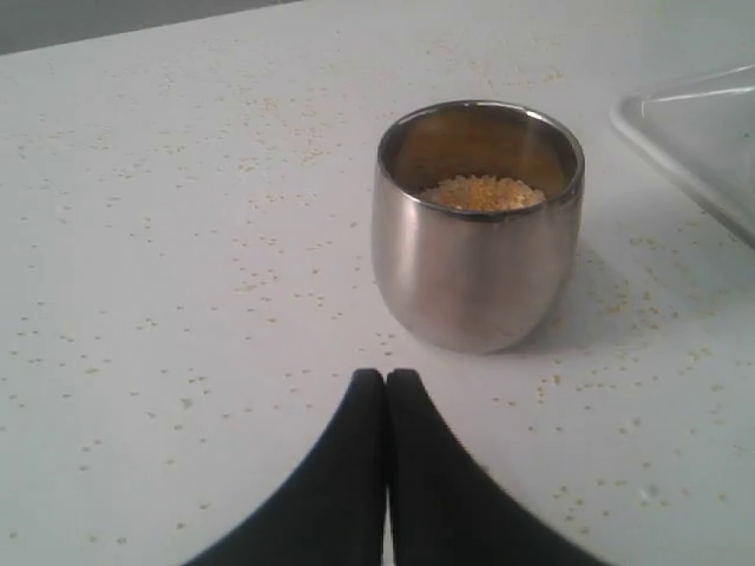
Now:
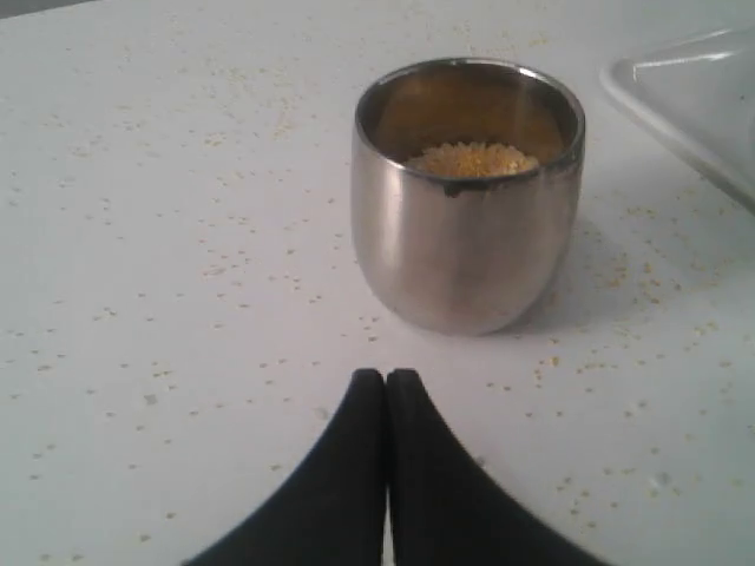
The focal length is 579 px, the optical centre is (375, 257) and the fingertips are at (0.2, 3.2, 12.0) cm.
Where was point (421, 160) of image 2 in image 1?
[436, 191]
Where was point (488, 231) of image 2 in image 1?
[495, 259]
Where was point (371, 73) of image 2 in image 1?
[393, 104]
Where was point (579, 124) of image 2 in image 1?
[579, 163]
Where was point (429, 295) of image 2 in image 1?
[441, 315]
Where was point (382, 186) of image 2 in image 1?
[400, 216]
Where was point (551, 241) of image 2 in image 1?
[553, 268]
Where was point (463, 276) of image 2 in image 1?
[471, 299]
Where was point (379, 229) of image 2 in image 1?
[396, 254]
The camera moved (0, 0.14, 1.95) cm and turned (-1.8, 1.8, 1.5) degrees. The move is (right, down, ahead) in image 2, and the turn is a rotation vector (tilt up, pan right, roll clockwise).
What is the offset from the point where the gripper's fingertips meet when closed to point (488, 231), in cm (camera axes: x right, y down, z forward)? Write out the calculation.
Same point in image 1: (495, 259)
Lens distortion: small
Without the rotation = (495, 259) rotated by (1.8, -1.8, -1.5) degrees = (476, 238)
Parallax in x = 476 − 488 = -12 px
Pixels from centre = 476 − 375 = 101 px
Depth = (focal length × move right − pixels from centre × move ahead) / parallax = (579 × 0 − 101 × 1.95) / (-12) = (0 − 196.95) / (-12) = -196.95 / (-12) = 16.4 cm
Right of the camera = (x − centre x) × depth / focal length = (488 − 375) × 16.4 / 579 = 3.2 cm
Down from the camera = (y − centre y) × depth / focal length = (231 − 257) × 16.4 / 579 = -0.7 cm
From the fingertips = (right, down, depth) − fingertips = (3.2, -0.7, 16.4) − (0.2, 3.2, 12.0) = (3.0, -3.9, 4.4) cm
Between the fingers? no
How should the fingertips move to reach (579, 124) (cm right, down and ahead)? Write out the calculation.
Same point in image 1: (579, 163)
Lens distortion: small
Without the rotation = (579, 163) rotated by (1.8, -1.8, -1.5) degrees = (557, 140)
Parallax in x = 557 − 579 = -22 px
Pixels from centre = 557 − 375 = 182 px
Depth = (focal length × move right − pixels from centre × move ahead) / parallax = (579 × 0 − 182 × 1.95) / (-22) = (0 − 354.9) / (-22) = -354.9 / (-22) = 16.1 cm
Right of the camera = (x − centre x) × depth / focal length = (579 − 375) × 16.1 / 579 = 5.7 cm
Down from the camera = (y − centre y) × depth / focal length = (124 − 257) × 16.1 / 579 = -3.7 cm
From the fingertips = (right, down, depth) − fingertips = (5.7, -3.7, 16.1) − (0.2, 3.2, 12.0) = (5.5, -6.9, 4.1) cm
Between the fingers? no
